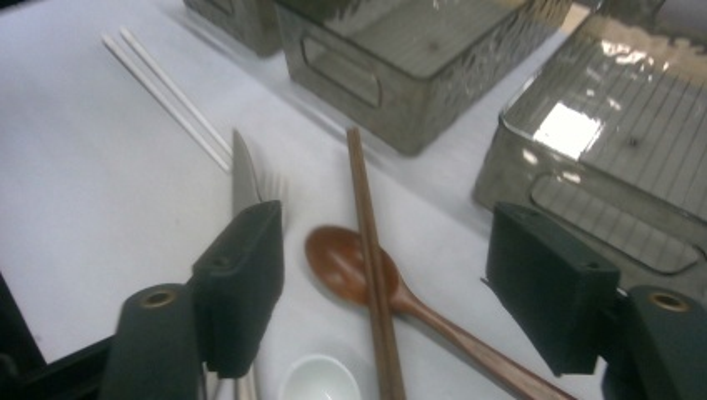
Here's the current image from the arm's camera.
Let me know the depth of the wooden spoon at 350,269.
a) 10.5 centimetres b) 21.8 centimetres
b
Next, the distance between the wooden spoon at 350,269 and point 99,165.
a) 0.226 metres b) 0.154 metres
a
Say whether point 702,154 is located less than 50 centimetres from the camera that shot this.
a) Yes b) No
a
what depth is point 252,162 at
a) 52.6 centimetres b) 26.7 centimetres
b
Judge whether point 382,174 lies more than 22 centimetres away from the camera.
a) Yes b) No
a
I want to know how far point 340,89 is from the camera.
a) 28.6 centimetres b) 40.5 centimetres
a
